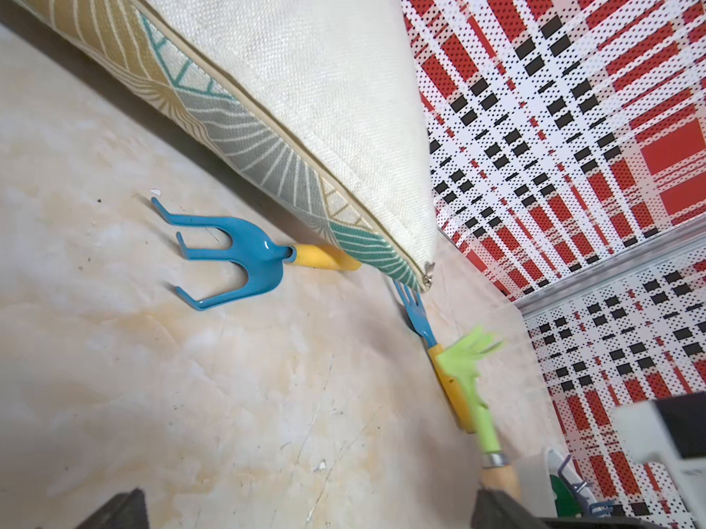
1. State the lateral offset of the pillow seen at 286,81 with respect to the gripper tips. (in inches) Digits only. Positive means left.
0.5
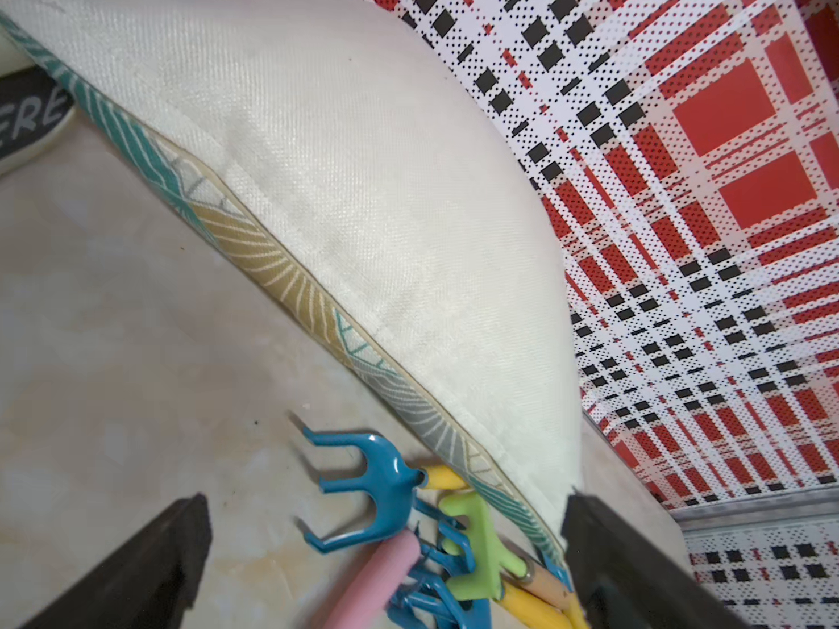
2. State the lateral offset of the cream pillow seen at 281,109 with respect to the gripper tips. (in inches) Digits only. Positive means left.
2.0
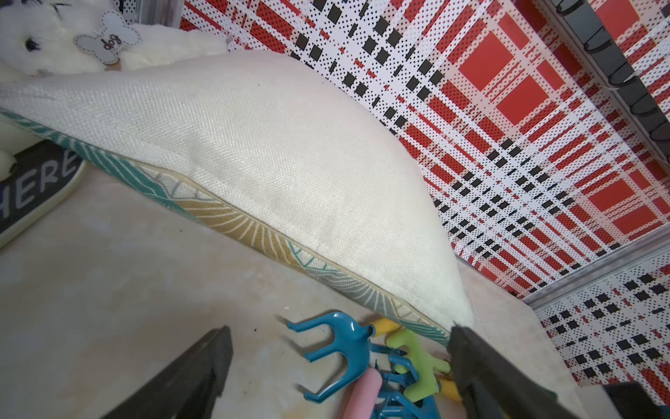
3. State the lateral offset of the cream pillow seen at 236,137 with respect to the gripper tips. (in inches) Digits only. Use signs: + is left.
3.1
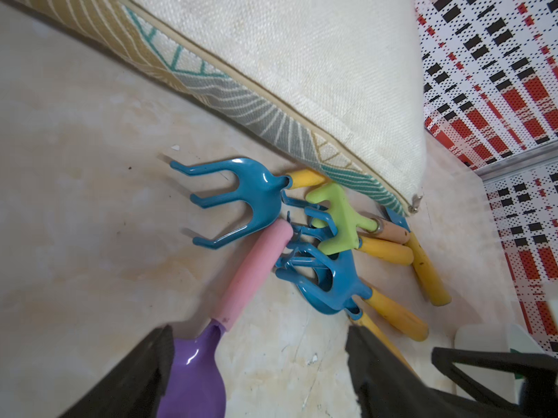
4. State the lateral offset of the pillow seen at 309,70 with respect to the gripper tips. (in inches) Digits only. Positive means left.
-1.2
